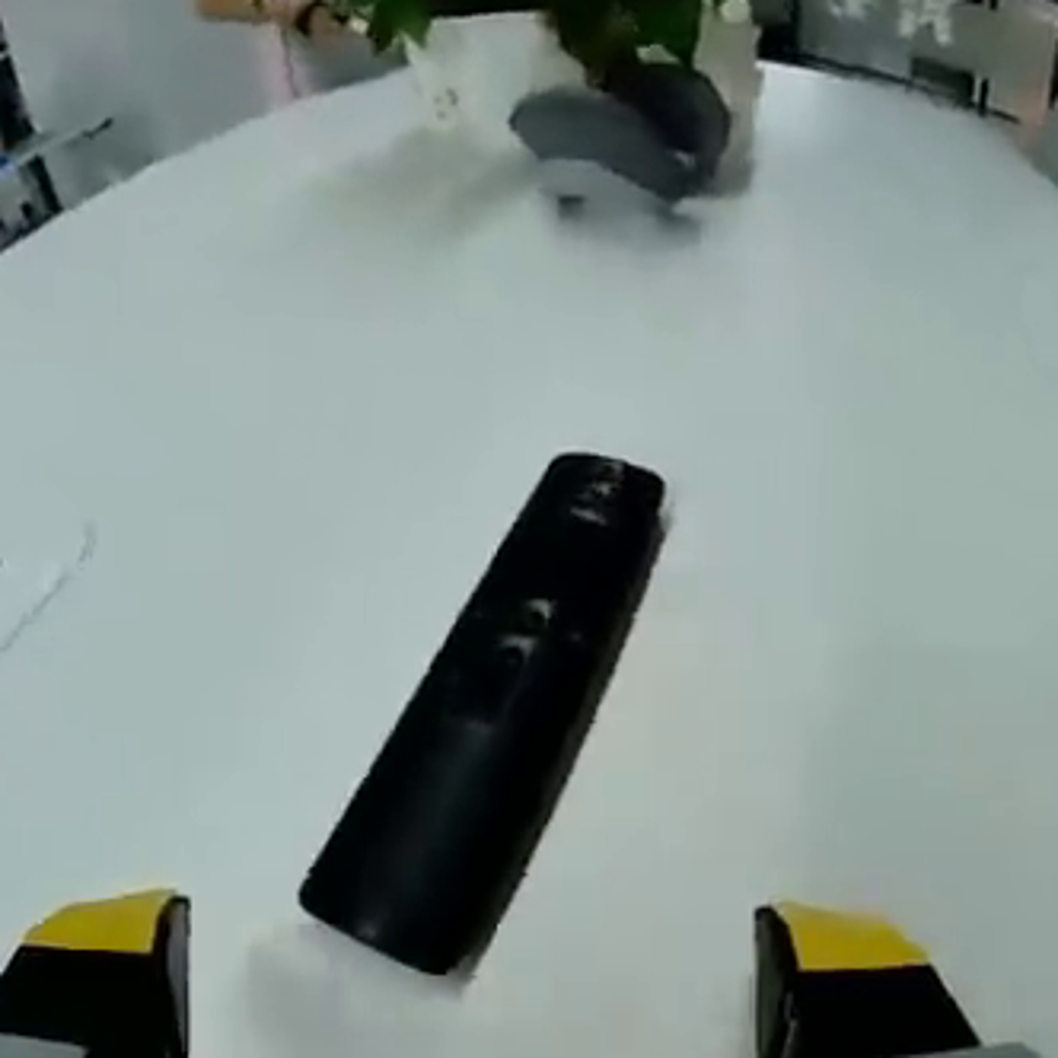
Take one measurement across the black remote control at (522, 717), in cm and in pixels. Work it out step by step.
Physical size ≈ 3.9 cm
Edges: (430, 664), (573, 747)
Size in pixels = sqrt((573 - 430)^2 + (747 - 664)^2) = 165 px
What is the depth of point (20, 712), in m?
0.179
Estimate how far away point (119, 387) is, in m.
0.297
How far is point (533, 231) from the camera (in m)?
0.358
